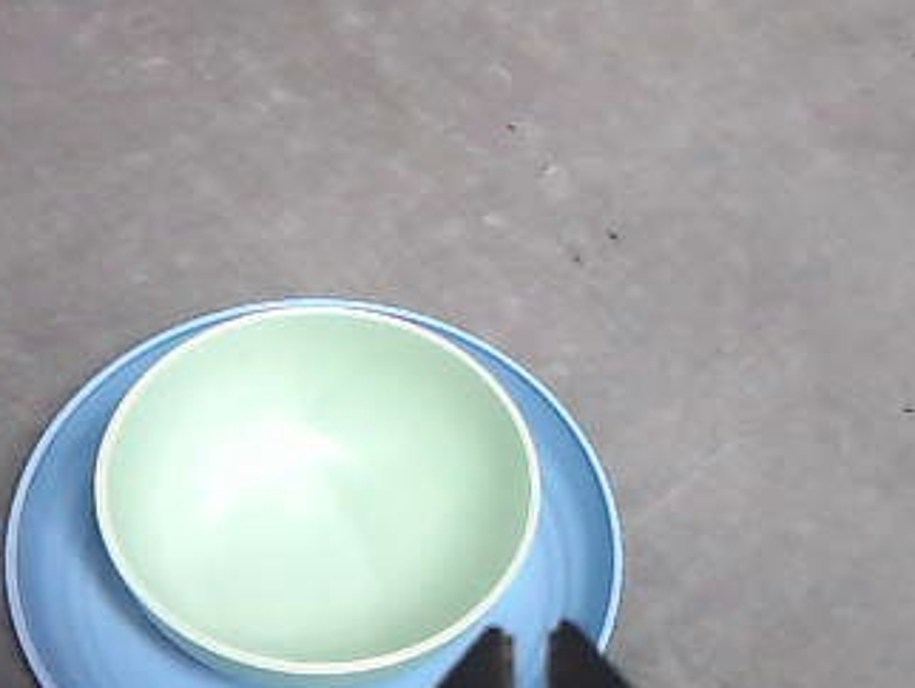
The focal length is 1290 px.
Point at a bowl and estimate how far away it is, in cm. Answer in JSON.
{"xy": [319, 493], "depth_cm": 46.1}
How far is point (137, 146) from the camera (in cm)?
56.4
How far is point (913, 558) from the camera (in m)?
0.49
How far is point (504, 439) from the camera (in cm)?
45.1
